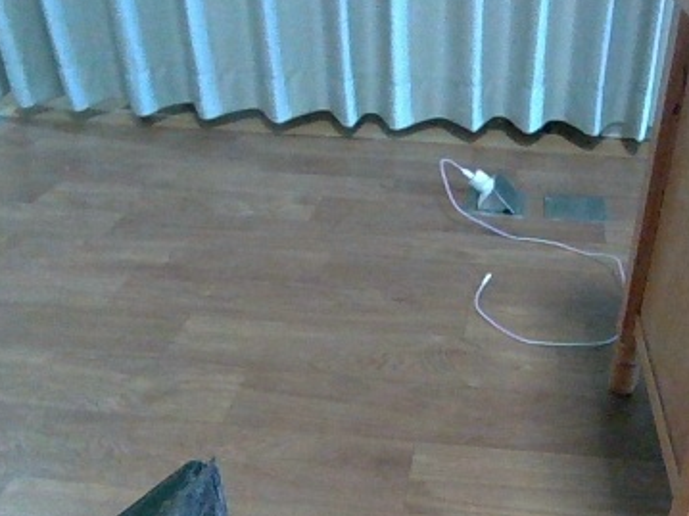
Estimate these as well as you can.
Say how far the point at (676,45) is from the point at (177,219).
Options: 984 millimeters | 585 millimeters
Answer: 984 millimeters
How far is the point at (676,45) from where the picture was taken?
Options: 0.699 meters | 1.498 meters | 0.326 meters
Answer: 0.699 meters
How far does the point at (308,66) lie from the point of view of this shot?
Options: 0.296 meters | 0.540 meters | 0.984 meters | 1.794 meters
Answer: 1.794 meters
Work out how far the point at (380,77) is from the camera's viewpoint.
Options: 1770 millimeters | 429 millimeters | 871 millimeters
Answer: 1770 millimeters
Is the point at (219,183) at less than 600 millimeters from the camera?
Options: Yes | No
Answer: No
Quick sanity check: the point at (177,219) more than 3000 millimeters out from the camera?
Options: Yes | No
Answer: No
